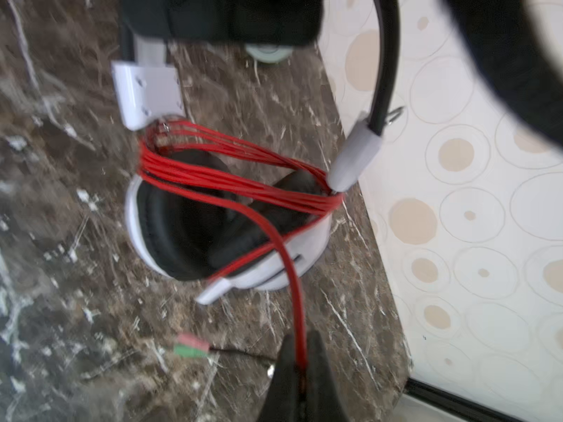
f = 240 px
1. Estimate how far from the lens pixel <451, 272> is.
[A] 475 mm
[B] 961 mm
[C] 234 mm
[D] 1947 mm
A
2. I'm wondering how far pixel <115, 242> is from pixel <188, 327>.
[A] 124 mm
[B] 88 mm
A
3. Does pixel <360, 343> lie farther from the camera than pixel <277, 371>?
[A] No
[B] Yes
B
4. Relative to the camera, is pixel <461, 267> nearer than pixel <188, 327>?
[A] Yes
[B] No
B
